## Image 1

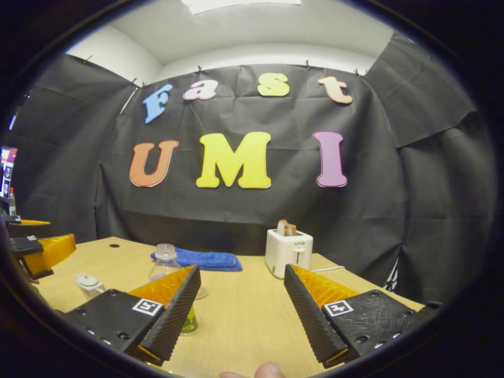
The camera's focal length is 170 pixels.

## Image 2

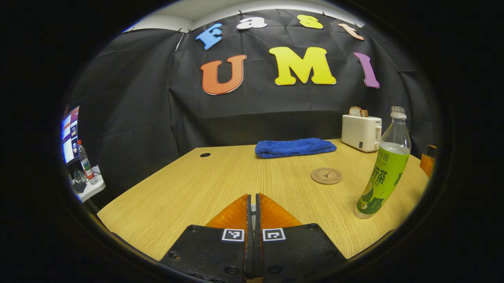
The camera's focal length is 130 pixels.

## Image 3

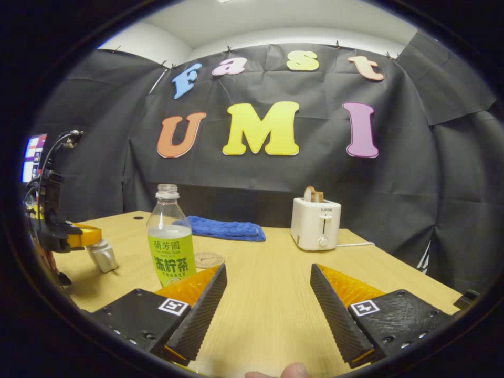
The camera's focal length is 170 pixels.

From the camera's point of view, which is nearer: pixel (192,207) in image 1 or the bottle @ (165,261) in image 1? The bottle @ (165,261) in image 1 is in front.
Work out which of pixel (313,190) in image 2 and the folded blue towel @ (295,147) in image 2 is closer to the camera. That's pixel (313,190) in image 2.
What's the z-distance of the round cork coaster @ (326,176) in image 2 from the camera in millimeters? Roughly 249 mm from the viewpoint.
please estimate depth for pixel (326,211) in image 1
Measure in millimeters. The camera is 767 mm from pixel (326,211) in image 1.
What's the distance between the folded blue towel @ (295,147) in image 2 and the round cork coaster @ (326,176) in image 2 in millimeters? It comes to 212 mm.
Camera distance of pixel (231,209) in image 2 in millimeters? Roughly 107 mm.
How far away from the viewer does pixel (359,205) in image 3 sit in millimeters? The depth is 676 mm.
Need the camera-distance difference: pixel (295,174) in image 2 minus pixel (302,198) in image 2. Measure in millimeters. Around 96 mm deeper.
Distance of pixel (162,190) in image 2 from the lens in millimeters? It's roughly 238 mm from the lens.
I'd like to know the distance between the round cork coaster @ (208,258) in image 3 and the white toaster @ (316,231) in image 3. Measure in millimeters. 313 mm or so.
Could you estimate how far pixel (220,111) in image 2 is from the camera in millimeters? Somewhere near 626 mm.
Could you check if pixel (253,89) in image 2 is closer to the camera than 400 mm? no
